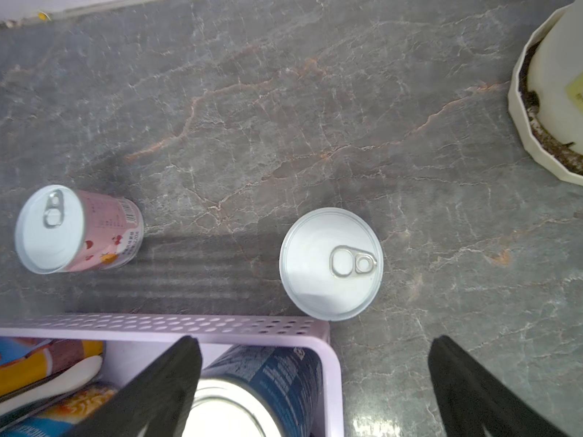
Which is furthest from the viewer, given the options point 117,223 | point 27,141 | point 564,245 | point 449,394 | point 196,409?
point 27,141

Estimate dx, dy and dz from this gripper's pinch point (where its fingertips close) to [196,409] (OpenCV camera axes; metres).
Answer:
(-0.055, 0.041, 0.034)

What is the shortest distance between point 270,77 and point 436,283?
0.838 feet

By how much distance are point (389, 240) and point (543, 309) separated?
0.437 feet

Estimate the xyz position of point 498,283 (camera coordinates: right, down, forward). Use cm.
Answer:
(17.9, 5.2, 19.8)

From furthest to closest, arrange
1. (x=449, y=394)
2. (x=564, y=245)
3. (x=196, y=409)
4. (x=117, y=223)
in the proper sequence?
(x=117, y=223) > (x=564, y=245) > (x=196, y=409) > (x=449, y=394)

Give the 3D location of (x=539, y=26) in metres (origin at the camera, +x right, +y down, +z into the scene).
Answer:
(0.235, -0.169, 0.208)

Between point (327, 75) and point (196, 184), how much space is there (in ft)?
0.579

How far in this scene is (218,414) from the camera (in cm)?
12.6

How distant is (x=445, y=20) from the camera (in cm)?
22.9

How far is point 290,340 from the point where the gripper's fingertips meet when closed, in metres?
0.063

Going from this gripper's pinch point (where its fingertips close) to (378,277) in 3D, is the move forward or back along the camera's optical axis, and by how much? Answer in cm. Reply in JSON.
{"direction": "forward", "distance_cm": 6.9}

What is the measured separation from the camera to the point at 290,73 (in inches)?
10.33

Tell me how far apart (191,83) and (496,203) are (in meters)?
0.336

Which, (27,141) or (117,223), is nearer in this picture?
(117,223)

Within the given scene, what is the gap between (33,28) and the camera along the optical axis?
359 millimetres

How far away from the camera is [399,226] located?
221 millimetres

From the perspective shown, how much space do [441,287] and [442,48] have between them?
0.705 feet

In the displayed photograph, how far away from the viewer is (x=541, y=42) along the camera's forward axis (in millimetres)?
195

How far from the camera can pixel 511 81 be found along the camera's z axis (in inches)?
8.18

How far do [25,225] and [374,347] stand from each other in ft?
1.072

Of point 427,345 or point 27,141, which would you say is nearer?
point 427,345

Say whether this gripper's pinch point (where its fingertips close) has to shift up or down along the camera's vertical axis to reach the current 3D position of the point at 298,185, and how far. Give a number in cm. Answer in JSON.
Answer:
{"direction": "up", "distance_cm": 8.0}

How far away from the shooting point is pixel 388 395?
0.211 m

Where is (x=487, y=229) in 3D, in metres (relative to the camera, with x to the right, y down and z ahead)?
(0.174, 0.009, 0.203)

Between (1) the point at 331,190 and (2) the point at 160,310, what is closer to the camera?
(1) the point at 331,190

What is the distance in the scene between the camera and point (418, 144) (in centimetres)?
22.4
